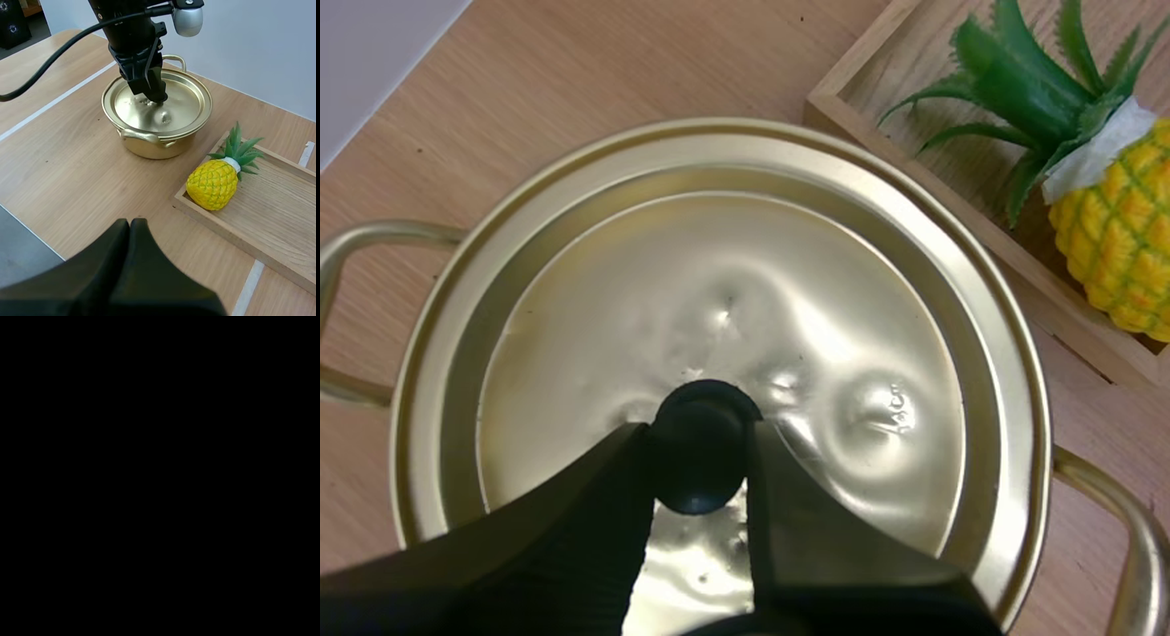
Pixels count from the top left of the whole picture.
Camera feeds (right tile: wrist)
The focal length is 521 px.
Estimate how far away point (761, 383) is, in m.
0.139
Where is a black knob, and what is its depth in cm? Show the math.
Pixel: (701, 440)
Edges: (681, 513), (714, 380)
Apparent size = √((714 - 681)² + (513 - 380)²) = 137 px
True size ≈ 3.2 cm
Depth = focal length × true size / apparent size = 521 × 3.2 / 137 = 12.2 cm
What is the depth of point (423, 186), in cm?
22.0
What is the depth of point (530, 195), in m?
0.139
